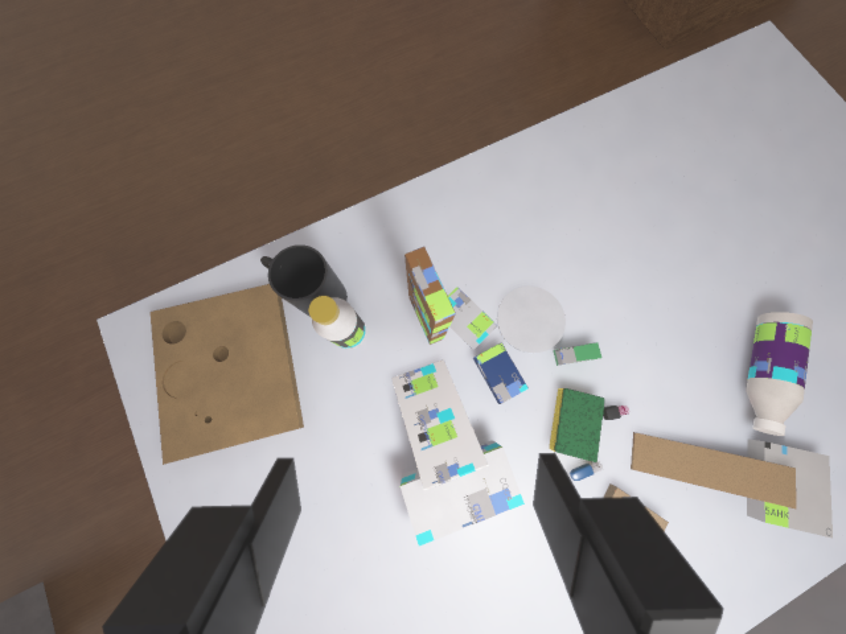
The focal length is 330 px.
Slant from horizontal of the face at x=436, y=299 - 0 deg
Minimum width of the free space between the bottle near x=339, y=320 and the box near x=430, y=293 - 0.08 m
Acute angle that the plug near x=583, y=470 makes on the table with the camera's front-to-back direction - 66 deg
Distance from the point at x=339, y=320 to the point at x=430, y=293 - 0.11 m
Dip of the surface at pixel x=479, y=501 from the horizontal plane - 0 deg
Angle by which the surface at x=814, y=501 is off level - 0 deg
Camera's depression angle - 77 deg
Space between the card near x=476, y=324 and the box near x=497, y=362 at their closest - 0.01 m
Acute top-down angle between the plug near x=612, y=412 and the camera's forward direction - 75 deg
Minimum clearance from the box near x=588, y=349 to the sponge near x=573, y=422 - 0.03 m
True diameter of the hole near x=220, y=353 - 0.02 m
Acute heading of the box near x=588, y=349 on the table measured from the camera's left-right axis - 9 deg
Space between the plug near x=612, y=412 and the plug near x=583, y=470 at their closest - 0.06 m
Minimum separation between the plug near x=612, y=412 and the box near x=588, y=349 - 0.07 m
